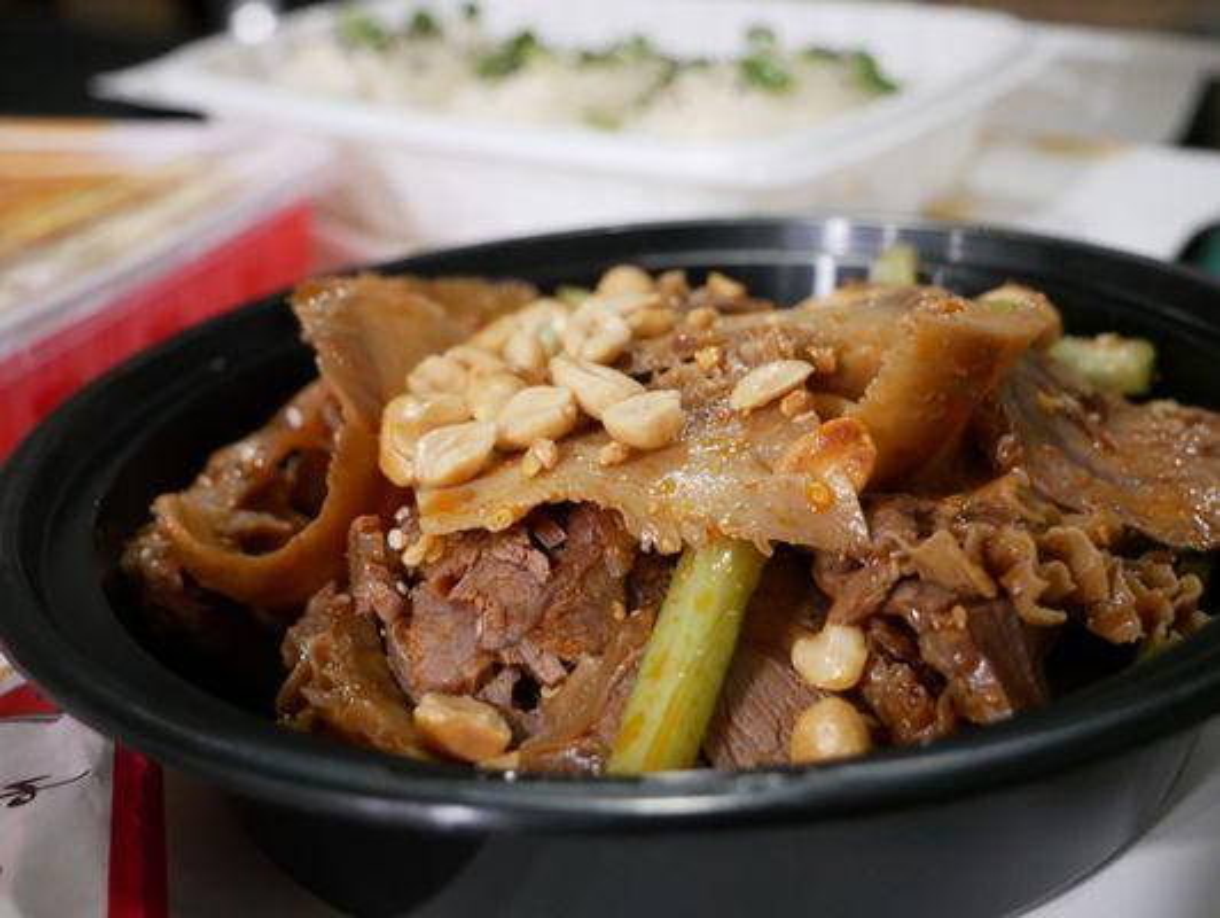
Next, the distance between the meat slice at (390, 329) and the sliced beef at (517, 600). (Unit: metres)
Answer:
The segment joining the meat slice at (390, 329) and the sliced beef at (517, 600) has a length of 0.067 m.
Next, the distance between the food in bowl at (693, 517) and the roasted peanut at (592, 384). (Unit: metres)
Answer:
Straight-line distance, the food in bowl at (693, 517) to the roasted peanut at (592, 384): 0.030 m.
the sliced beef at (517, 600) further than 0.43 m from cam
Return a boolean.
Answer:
False
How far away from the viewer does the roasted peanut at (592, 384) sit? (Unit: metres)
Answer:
The camera sees the roasted peanut at (592, 384) at a depth of 0.276 m.
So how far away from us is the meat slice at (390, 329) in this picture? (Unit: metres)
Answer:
The meat slice at (390, 329) has a depth from the camera of 0.315 m.
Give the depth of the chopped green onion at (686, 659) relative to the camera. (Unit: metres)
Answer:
The depth of the chopped green onion at (686, 659) is 0.249 m.
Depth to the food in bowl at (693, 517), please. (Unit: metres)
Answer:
From the lens, the food in bowl at (693, 517) is about 0.257 m away.
